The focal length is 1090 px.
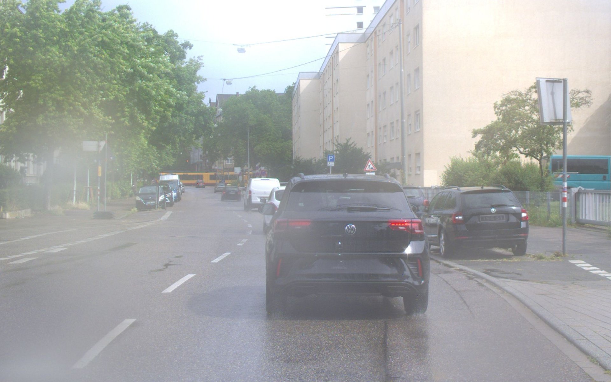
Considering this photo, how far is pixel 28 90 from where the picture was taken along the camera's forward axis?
1949 inches

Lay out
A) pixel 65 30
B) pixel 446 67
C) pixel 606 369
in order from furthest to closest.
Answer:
1. pixel 446 67
2. pixel 65 30
3. pixel 606 369

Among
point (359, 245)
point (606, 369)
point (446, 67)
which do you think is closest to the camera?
point (606, 369)

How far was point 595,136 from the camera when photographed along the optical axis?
6890 cm

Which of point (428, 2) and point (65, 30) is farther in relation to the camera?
point (428, 2)

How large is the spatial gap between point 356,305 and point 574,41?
6106 cm

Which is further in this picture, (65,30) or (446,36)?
(446,36)

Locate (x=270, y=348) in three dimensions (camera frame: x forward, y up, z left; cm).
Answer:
(1090, -160, 34)

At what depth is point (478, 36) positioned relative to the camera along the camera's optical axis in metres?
68.7

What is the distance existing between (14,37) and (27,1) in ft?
7.02

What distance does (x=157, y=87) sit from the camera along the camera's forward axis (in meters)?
50.0

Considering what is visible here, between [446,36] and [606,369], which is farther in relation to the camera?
[446,36]

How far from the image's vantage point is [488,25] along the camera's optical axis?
68.7m

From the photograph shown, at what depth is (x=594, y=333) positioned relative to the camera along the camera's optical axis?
9.97 meters

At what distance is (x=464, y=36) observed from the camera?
225ft

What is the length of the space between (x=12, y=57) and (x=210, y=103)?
93.7ft

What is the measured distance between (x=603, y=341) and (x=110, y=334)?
456 centimetres

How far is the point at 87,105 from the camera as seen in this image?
48.2m

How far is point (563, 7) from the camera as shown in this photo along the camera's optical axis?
68.8 meters

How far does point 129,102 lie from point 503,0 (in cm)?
2867

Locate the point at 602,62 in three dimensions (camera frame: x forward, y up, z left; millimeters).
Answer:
(68901, 7845, -18921)

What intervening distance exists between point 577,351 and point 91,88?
4159 centimetres

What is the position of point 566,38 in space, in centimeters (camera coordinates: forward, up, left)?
(6883, 934, -1663)
